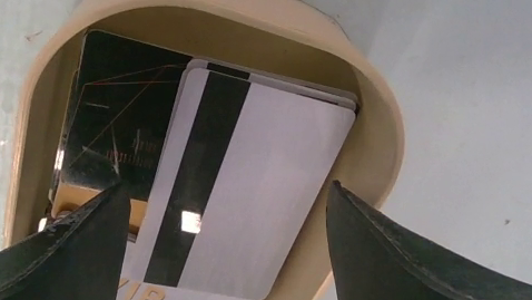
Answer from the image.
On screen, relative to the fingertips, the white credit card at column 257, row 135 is higher.
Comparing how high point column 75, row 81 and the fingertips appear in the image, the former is higher.
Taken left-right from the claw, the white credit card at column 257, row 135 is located 0.01 meters to the right.
